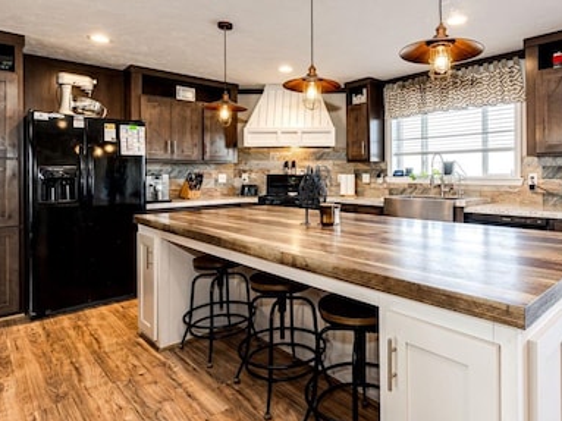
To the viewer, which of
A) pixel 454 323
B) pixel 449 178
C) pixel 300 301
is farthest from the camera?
pixel 449 178

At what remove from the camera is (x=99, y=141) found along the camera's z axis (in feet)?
13.3

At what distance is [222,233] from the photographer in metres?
2.15

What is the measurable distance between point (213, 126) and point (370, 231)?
368cm

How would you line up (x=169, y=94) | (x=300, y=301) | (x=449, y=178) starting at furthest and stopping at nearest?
(x=169, y=94)
(x=449, y=178)
(x=300, y=301)

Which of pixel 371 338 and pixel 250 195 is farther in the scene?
pixel 250 195

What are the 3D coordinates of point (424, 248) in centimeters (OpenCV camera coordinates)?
(59, 15, 165)

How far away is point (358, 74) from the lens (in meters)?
4.77

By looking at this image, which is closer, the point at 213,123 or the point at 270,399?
the point at 270,399

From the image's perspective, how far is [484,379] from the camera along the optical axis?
109 centimetres

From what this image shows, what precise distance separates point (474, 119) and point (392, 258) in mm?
3505

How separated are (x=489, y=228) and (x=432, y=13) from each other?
5.64 ft

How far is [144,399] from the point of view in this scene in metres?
2.46

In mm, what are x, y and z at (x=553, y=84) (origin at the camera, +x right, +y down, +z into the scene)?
(2364, -1090, 3241)

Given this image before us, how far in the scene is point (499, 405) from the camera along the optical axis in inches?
42.1

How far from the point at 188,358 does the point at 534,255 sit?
2.29 meters

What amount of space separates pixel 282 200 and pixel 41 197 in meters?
2.60

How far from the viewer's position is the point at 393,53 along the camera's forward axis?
391cm

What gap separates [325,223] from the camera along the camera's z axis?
2.36 m

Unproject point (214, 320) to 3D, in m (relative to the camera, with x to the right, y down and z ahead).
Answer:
(-0.49, 0.83, 3.32)

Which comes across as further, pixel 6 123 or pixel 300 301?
pixel 6 123

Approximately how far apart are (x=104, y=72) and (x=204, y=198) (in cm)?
189

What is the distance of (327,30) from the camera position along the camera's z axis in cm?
330
